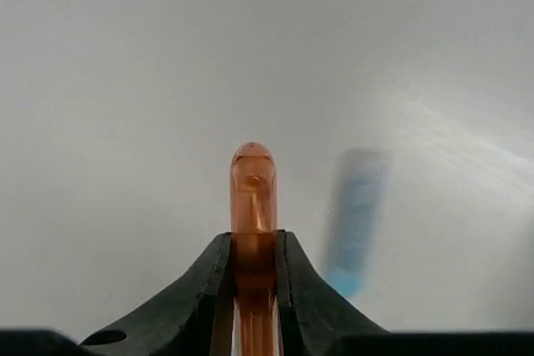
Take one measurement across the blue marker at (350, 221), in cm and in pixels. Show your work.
Actual span ~ 2.5 cm
Opposite edges: (332, 217), (373, 226)
Span in pixels = sqrt((373 - 332)**2 + (226 - 217)**2) = 42 px
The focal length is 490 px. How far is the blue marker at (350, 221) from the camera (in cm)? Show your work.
Depth = focal length * actual span / span in pixels = 490 * 2.5 / 42 = 29.2 cm
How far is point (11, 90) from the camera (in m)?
0.320
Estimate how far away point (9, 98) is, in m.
0.320
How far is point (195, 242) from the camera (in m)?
0.303
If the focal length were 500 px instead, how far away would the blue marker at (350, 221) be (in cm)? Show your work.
Depth = focal length * actual span / span in pixels = 500 * 2.5 / 42 = 29.8 cm
